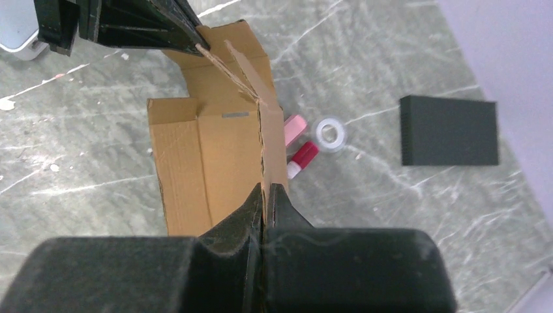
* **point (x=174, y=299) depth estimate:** 1 inch
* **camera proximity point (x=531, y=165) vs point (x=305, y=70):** Point (x=305, y=70)
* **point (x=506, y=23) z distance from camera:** 15 inches
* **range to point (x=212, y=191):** 11 inches
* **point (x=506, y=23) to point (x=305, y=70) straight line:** 11 inches
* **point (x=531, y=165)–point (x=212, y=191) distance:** 20 inches
